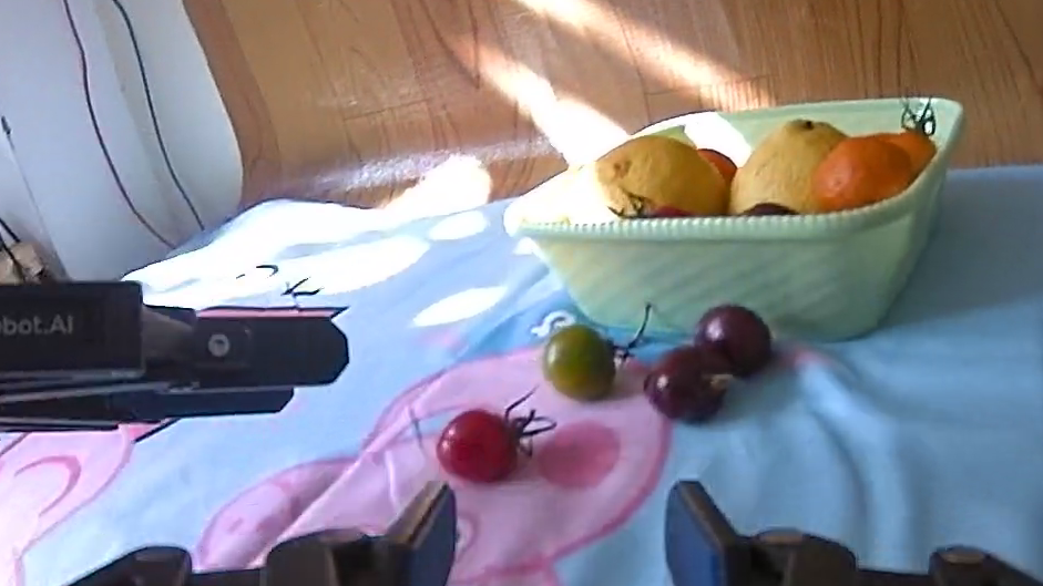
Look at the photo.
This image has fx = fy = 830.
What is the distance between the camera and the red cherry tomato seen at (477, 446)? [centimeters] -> 26.5 centimeters.
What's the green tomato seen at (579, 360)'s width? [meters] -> 0.028 meters or so.
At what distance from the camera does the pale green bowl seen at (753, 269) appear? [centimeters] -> The camera is 28.1 centimeters from the pale green bowl seen at (753, 269).
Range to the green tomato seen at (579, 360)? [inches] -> About 11.5 inches from the camera.
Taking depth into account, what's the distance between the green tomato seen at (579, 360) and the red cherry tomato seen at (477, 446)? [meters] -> Around 0.051 meters.
